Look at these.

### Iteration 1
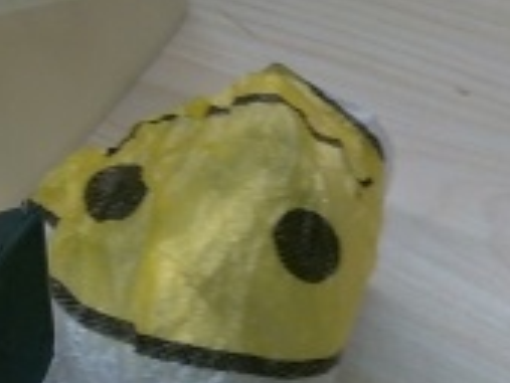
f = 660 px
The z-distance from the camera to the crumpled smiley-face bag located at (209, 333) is 0.120 metres.
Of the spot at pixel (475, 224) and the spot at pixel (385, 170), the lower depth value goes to the spot at pixel (385, 170).
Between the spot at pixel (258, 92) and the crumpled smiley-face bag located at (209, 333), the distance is 0.056 metres.

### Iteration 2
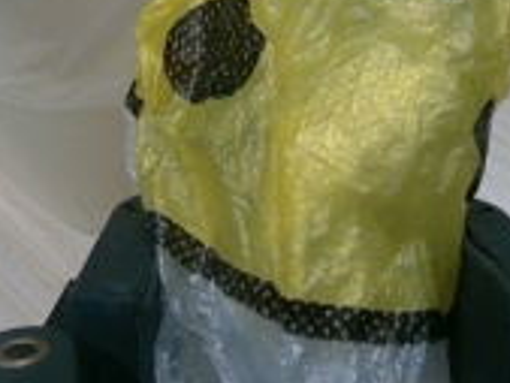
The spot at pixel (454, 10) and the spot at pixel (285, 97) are 0.022 metres apart.

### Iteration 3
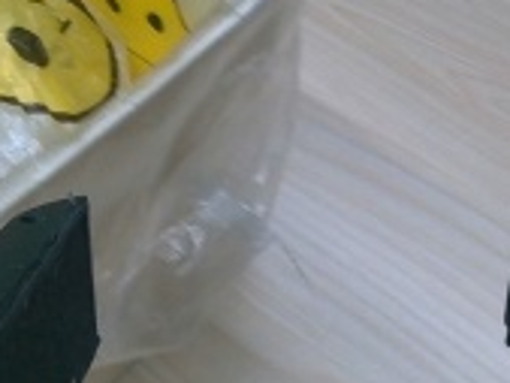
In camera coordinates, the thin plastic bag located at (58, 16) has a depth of 0.240 metres.
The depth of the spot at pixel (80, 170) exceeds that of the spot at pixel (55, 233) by 0.051 metres.
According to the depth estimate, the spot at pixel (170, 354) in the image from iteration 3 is 0.255 metres from the camera.
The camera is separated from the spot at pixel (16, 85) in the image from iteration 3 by 0.214 metres.
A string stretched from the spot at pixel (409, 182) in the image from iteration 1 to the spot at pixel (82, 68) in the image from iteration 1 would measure 0.114 metres.
